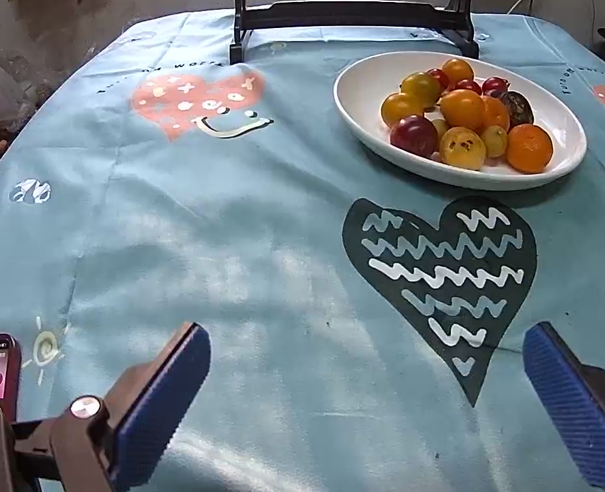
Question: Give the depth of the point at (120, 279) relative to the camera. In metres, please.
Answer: 0.257 m

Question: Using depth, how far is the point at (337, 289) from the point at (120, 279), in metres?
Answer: 0.149 m

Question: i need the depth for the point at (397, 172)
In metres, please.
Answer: 0.316 m

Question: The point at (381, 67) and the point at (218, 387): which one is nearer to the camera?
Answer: the point at (218, 387)

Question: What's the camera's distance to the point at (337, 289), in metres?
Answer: 0.250 m

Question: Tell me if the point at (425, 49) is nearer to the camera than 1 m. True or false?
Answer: true

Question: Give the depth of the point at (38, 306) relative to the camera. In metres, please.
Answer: 0.241 m

